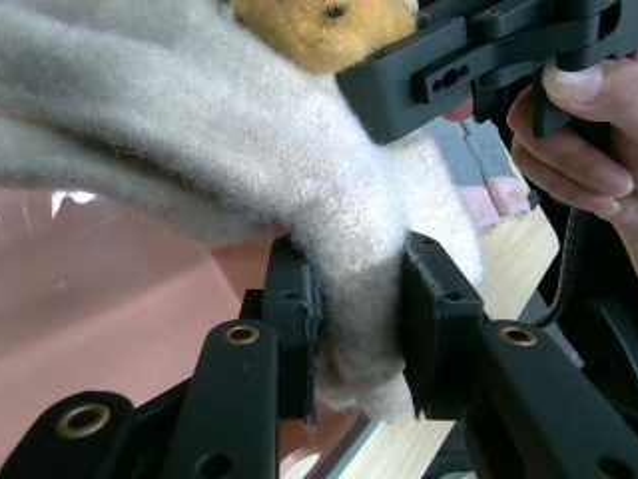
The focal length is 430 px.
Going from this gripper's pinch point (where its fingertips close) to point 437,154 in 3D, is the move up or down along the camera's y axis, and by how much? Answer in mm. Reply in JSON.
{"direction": "up", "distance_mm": 32}

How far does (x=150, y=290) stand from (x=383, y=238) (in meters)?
0.194

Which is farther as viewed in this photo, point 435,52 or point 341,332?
point 435,52

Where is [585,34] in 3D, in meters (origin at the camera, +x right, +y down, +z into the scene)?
(0.070, -0.054, 0.113)

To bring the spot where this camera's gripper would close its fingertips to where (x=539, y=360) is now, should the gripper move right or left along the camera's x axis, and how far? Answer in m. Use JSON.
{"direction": "right", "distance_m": 0.023}

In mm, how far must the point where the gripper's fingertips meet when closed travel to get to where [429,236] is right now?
22

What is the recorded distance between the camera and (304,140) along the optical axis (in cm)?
8.3

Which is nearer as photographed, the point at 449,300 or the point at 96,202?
the point at 449,300

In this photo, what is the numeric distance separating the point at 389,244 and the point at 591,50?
84 mm

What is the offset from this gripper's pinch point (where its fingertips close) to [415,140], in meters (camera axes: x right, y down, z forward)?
(0.019, -0.036, 0.011)

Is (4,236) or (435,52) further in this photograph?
(4,236)

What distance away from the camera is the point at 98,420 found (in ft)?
0.174

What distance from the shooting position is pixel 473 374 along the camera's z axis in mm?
73

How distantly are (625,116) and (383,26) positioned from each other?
0.091m

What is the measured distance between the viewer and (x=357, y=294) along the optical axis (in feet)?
0.283

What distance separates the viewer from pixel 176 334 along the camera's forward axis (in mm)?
246

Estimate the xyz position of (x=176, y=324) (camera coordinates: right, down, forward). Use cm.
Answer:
(-8.2, 4.9, 24.8)

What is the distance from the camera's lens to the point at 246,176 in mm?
79

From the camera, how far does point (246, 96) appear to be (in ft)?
0.265

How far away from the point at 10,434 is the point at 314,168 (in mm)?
196

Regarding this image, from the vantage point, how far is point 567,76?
0.423ft

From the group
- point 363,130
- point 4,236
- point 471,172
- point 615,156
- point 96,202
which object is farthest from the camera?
point 471,172

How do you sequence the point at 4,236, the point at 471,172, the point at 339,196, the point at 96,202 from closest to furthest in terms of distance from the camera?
the point at 339,196 < the point at 4,236 < the point at 96,202 < the point at 471,172

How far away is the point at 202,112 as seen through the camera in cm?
7.8

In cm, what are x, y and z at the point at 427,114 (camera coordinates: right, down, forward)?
(3.1, -3.6, 12.4)

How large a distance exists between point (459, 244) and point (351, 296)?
38 mm

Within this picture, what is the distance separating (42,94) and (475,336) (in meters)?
0.094
